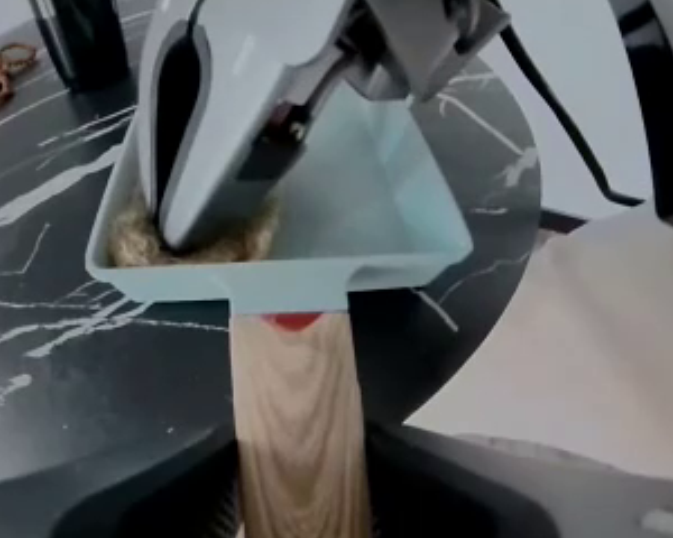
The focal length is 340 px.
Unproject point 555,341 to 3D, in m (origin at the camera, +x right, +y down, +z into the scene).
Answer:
(0.641, 0.214, 0.909)

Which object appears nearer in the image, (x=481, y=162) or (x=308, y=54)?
(x=308, y=54)

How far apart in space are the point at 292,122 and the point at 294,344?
7.3cm

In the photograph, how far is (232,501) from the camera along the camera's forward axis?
0.080m

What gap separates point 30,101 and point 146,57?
0.248 metres

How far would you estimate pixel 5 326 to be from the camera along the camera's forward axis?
0.124 metres

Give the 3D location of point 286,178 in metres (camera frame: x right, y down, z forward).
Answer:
(-0.030, -0.055, 0.199)

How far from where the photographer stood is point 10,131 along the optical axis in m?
0.201

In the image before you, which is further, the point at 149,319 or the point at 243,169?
the point at 149,319

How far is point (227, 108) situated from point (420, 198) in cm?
10.8

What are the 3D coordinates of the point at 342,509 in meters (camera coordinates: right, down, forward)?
(0.003, 0.063, 0.078)

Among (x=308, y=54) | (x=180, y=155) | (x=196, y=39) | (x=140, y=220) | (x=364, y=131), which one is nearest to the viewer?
(x=308, y=54)

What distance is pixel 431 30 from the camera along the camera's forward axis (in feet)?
0.252

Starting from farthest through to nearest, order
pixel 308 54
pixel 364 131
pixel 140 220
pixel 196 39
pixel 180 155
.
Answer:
pixel 364 131 > pixel 140 220 > pixel 180 155 > pixel 196 39 > pixel 308 54

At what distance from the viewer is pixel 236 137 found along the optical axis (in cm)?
9.3

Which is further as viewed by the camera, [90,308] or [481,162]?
[481,162]

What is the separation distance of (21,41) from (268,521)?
0.640 metres

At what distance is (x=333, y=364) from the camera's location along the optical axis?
0.106m

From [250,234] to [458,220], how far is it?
0.310 ft

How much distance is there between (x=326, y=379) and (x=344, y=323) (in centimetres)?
2.1

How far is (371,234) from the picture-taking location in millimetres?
184

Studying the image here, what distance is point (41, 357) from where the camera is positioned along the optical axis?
0.121 metres

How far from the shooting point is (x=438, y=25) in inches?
3.03
